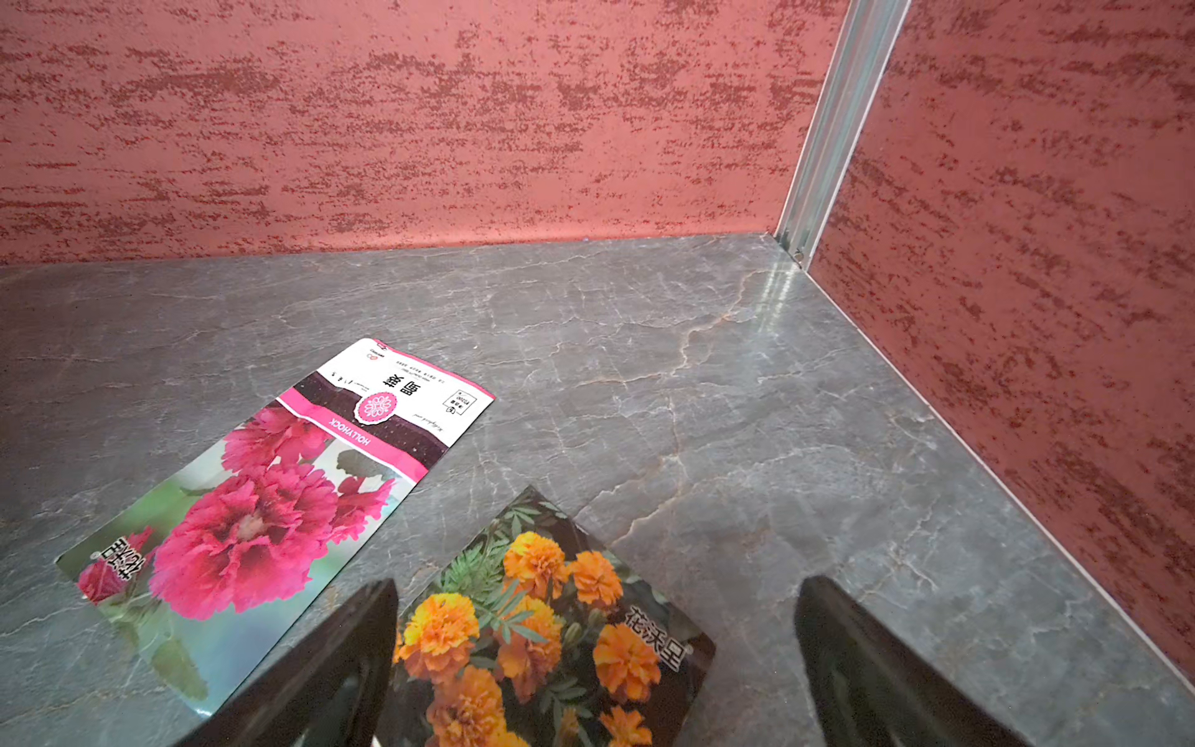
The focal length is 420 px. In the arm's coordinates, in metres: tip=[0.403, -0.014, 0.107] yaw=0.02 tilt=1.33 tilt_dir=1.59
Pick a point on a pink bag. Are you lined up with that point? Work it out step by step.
Pink bag: at (271, 498)
Spot straight below the gripper: (592, 719)
Gap right in the image ≈ -0.162 m
Gap up in the image ≈ 0.080 m
Image right, in the arm's axes = (cos(yaw), sin(yaw)) = (cos(0.02), sin(0.02)) = (1.000, 0.020)
Image up, in the arm's axes = (-sin(yaw), cos(yaw)) = (-0.020, 1.000)
Move = gap right × image right + gap up × image up = -0.162 × (1.000, 0.020) + 0.080 × (-0.020, 1.000) = (-0.164, 0.077) m
Goal = tip + move = (0.403, -0.014) + (-0.164, 0.077) = (0.239, 0.063) m
Length of the move = √((-0.164)² + 0.077²) = 0.181 m
Lined up (within 0.02 m)? 0.181 ≥ 0.02, so no
